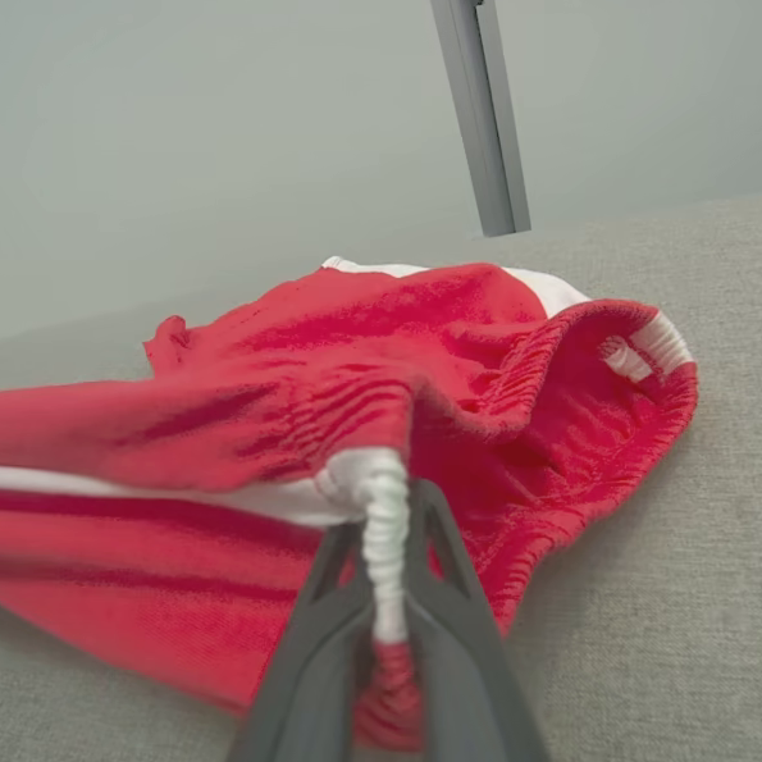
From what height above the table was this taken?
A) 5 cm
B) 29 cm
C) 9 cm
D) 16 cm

D) 16 cm

